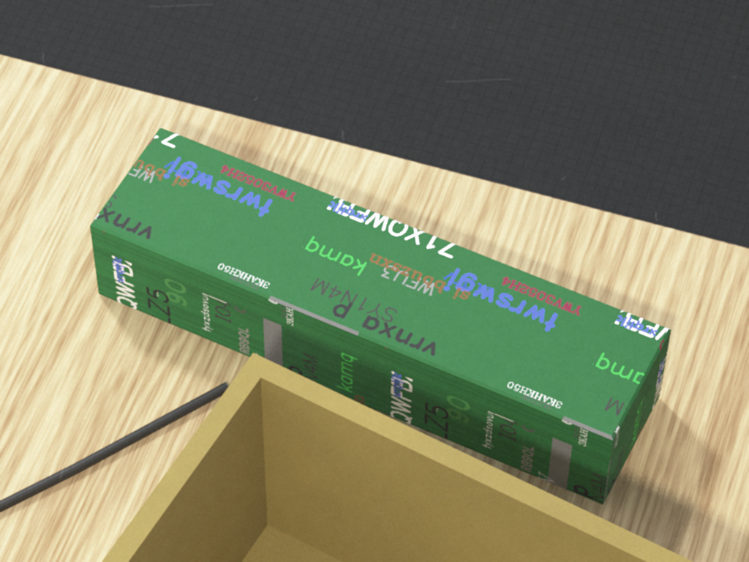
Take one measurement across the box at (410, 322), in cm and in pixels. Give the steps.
Physical size: about 18.2 cm
Opposite edges: (110, 197), (646, 421)
Size in the image = sqrt((646 - 110)^2 + (421 - 197)^2) = 581 px
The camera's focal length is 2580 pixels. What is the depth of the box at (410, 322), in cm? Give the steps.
Distance from the camera = focal length * physical size / size in the image = 2580 * 18.2 / 581 = 80.8 cm
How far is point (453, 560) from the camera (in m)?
0.741
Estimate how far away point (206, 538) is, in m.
0.737
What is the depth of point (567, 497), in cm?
79.5
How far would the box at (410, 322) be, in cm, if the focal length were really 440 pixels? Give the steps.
Distance from the camera = focal length * physical size / size in the image = 440 * 18.2 / 581 = 13.8 cm
